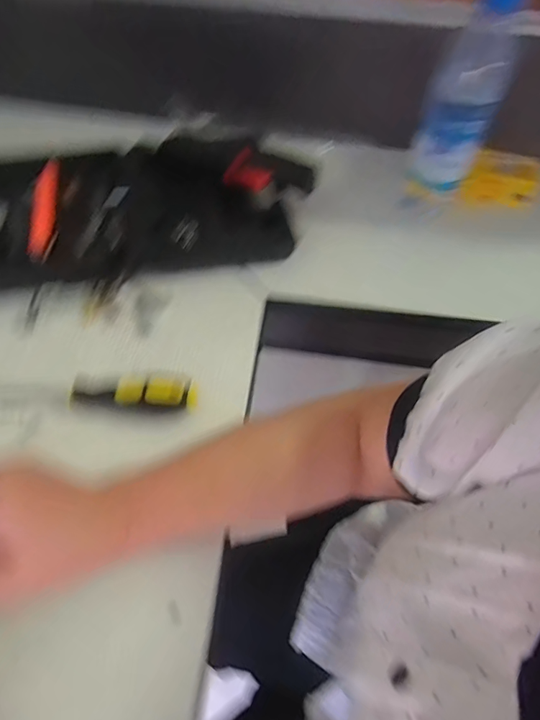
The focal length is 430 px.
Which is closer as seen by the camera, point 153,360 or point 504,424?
point 504,424

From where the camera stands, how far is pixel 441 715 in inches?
7.84

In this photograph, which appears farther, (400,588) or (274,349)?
(274,349)

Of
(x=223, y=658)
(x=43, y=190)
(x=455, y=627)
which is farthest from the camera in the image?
(x=223, y=658)

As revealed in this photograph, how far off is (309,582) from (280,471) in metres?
0.267

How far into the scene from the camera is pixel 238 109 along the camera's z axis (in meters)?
0.629

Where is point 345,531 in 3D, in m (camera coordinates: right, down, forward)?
(0.094, 0.213, 0.530)

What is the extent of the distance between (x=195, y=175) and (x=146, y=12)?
10.02 inches

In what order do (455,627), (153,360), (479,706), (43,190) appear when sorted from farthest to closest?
(43,190)
(153,360)
(455,627)
(479,706)

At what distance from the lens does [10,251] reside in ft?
1.465

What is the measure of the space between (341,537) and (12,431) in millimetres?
381

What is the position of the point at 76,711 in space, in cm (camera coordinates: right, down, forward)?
(-12.1, 22.1, 27.1)

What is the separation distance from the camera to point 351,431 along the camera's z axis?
13.70 inches

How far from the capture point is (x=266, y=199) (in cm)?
49.3

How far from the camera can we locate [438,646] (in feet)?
0.719

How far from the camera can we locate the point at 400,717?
8.35 inches

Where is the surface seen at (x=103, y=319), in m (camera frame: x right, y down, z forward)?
(-0.163, -0.040, 0.427)

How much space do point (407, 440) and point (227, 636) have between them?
0.438 meters

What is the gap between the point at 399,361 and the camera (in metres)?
0.594

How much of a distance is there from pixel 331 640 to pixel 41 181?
0.615 metres

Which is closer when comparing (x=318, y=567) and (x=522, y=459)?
(x=522, y=459)

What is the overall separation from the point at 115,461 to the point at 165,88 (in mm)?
559

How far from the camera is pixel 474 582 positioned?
0.715 ft
